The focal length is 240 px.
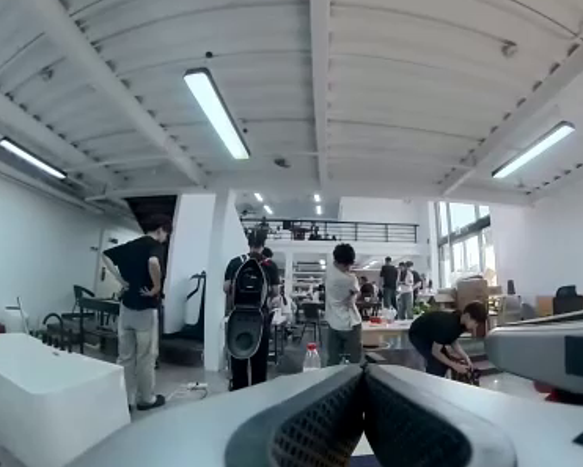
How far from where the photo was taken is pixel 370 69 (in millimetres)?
1778

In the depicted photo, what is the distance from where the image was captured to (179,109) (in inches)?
100.67

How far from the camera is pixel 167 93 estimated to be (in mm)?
2337

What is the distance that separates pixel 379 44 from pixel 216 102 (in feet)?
4.603

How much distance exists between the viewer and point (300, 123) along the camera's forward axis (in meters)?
2.606

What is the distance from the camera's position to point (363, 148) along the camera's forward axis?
282.6 centimetres

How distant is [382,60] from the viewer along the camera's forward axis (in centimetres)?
165.6

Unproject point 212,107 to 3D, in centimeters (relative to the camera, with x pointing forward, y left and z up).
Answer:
(201.1, 71.7, 107.7)

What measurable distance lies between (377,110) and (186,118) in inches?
84.59

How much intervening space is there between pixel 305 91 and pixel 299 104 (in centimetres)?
18.4

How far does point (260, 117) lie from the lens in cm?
259.1

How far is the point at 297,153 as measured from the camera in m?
3.004

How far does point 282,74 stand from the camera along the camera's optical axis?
6.621 ft

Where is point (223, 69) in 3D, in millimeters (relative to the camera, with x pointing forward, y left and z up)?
(2033, 685, 1479)

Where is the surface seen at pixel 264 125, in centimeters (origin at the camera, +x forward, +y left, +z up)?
(270.5, 34.2, 123.8)
